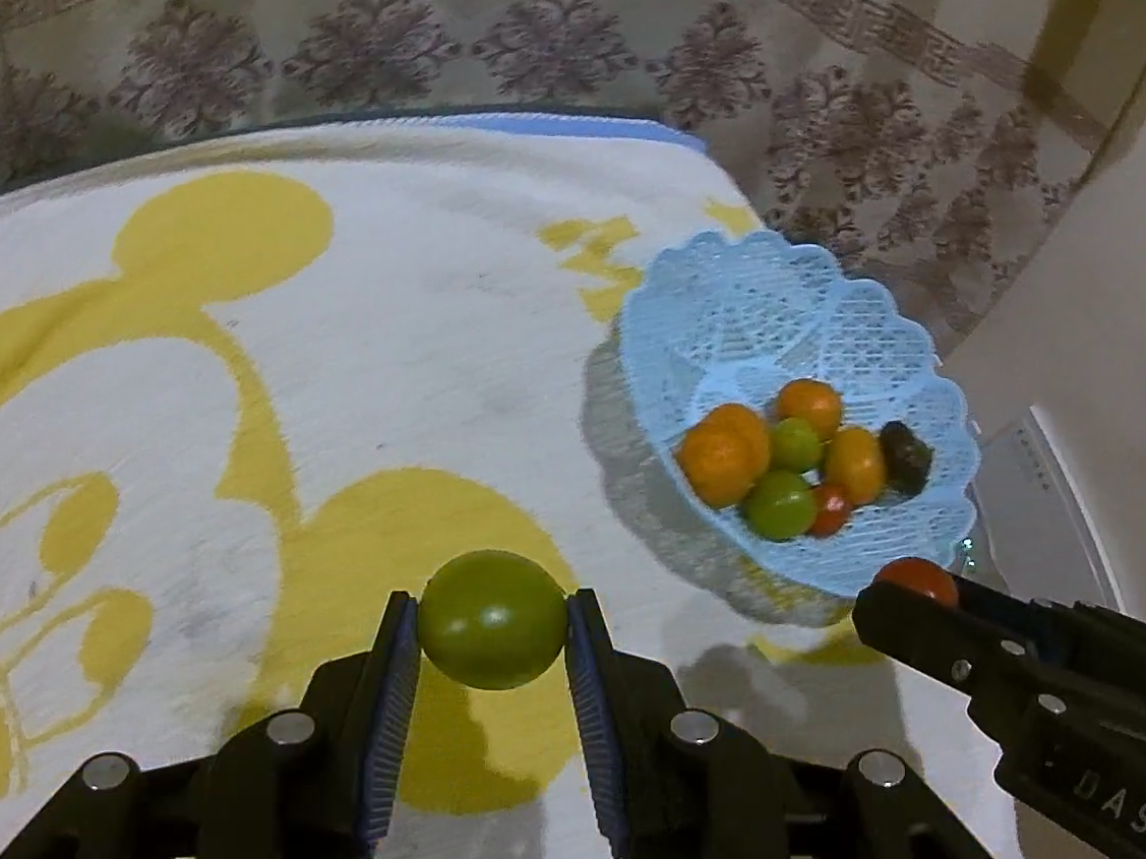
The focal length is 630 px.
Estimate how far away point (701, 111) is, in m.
0.54
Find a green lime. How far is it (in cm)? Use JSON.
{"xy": [778, 509], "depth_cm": 27.2}
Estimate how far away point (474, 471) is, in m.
0.30
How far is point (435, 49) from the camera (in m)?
0.44
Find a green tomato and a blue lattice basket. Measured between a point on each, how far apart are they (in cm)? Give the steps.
Green tomato: at (489, 611), depth ≈ 11.3 cm
Blue lattice basket: at (721, 321), depth ≈ 34.1 cm
Difference across the image ≈ 16.9 cm
Depth difference = 34.1 - 11.3 = 22.8 cm
Total distance = √(difference across the image² + depth difference²) = √(16.9² + 22.8²) = 28.4 cm
